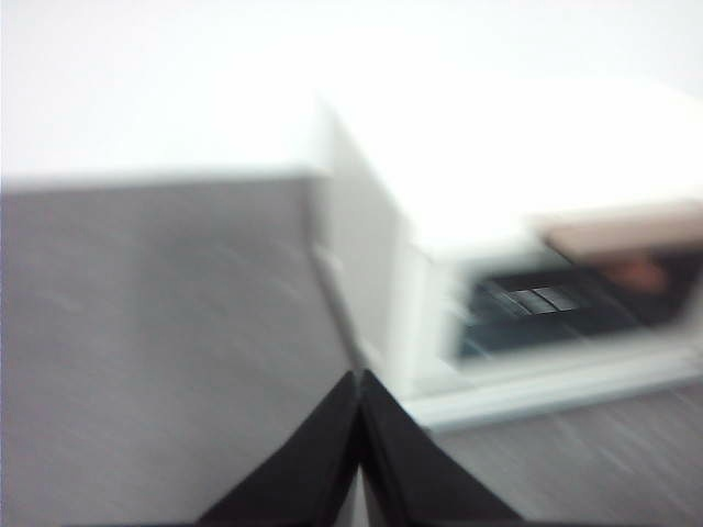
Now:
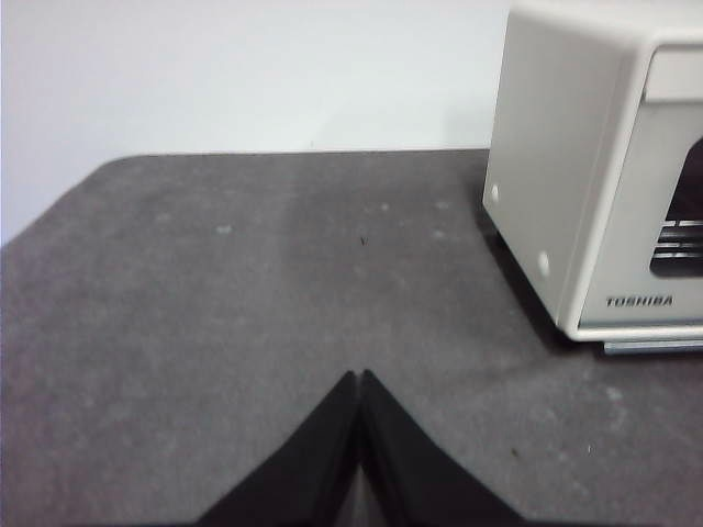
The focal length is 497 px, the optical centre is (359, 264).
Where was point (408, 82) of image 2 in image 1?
[243, 110]
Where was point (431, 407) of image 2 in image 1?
hidden
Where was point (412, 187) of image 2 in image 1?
[253, 223]
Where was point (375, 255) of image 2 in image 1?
[215, 315]
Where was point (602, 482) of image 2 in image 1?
out of view
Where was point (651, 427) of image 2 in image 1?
hidden
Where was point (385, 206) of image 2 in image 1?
[226, 250]
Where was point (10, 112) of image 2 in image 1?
out of view
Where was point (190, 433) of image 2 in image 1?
out of view
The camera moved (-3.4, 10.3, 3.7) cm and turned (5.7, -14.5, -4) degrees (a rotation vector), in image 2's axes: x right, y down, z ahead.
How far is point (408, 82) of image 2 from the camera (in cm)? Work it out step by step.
Same point in image 1: (243, 110)
Lens distortion: small
Corrected for the turn = (243, 110) rotated by (-5.7, 14.5, 4) degrees = (381, 163)
Disparity in y = 163 - 82 = 81 px
Pixels from centre = 163 - 264 = -101 px
Depth = (focal length * move down - pixels from centre * move ahead) / disparity = (497 * 10.3 - (-101) * 3.7) / 81 = (5119.1 - (-373.7)) / 81 = 5492.8 / 81 = 67.8 cm
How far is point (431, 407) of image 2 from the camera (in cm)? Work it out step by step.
Same point in image 1: hidden, so can't triangulate
Estimated depth ~ 30.4 cm
